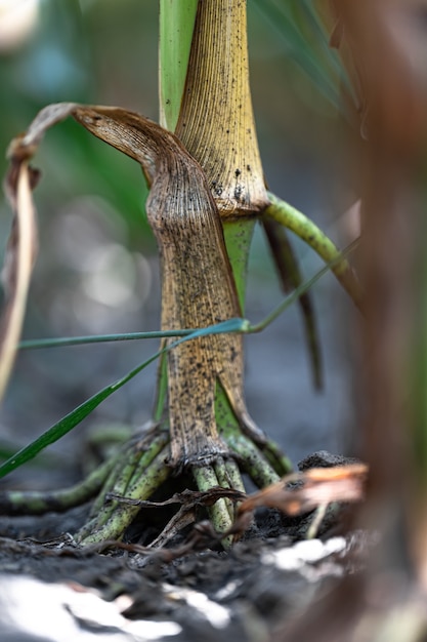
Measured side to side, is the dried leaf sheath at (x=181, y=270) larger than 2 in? no
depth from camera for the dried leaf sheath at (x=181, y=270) The camera is 15.8 in from the dried leaf sheath at (x=181, y=270).
